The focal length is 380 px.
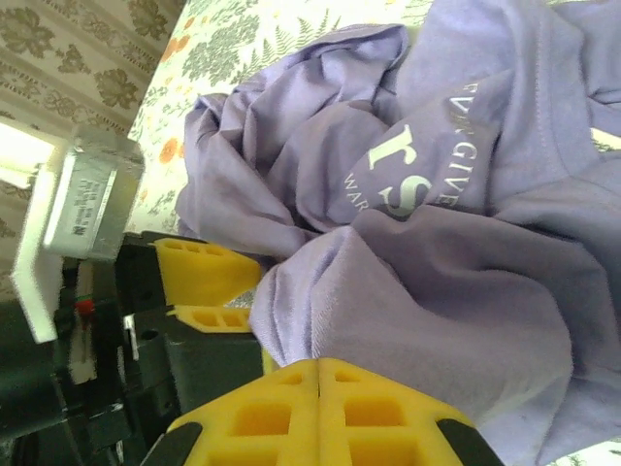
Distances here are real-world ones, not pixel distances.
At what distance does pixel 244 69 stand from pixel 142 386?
1.314 ft

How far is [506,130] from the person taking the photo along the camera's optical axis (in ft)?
0.656

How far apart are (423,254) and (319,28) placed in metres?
0.301

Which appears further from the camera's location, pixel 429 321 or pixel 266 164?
pixel 266 164

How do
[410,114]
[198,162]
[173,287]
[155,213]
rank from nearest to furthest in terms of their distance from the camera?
1. [173,287]
2. [410,114]
3. [198,162]
4. [155,213]

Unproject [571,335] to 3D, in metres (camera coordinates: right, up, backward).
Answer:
(0.121, -0.048, -0.177)

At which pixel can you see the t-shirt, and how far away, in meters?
(388, 301), 0.142 meters

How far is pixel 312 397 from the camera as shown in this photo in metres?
0.071

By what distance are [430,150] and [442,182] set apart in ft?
0.062

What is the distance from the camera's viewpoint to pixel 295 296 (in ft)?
0.458

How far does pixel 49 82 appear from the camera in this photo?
57.0cm

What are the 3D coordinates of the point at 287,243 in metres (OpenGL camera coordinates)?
(-0.016, -0.006, -0.230)

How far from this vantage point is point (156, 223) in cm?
45.5

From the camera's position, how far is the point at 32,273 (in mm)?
124

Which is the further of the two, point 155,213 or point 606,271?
point 155,213

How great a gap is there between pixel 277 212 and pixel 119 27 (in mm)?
596

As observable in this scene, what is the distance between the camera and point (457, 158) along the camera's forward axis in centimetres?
19.7

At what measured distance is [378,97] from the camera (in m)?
0.283
